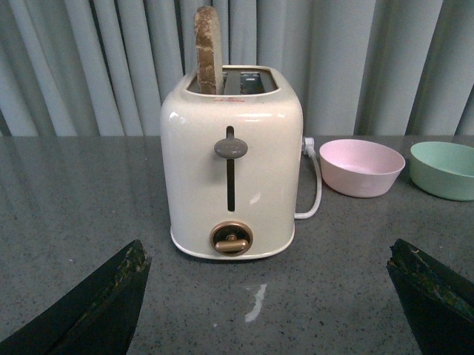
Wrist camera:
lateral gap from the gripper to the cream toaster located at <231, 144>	left by 1.2 cm
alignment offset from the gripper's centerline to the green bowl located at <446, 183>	right by 27.3 cm, down by 12.8 cm
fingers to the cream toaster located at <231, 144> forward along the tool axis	11.6 cm
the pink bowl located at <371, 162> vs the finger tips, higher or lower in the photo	higher
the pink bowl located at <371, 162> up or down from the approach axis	down
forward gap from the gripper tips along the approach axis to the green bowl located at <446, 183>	26.1 cm
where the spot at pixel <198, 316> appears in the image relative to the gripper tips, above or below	below
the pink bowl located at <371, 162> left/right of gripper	right
